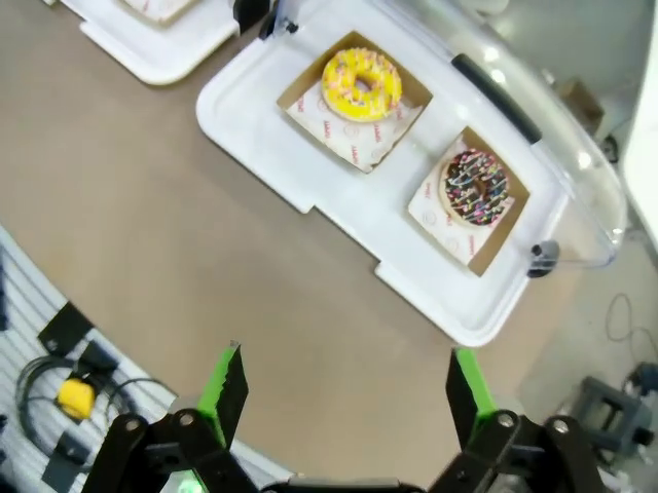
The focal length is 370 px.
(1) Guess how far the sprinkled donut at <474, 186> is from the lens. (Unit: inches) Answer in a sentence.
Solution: From the viewpoint of this photo, the sprinkled donut at <474, 186> is 16.8 in away.
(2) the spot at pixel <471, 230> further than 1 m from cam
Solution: No
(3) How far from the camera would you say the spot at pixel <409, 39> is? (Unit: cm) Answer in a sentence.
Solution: Relative to the camera, the spot at pixel <409, 39> sits at a depth of 44.0 cm.
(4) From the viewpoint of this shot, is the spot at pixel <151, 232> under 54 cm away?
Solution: Yes
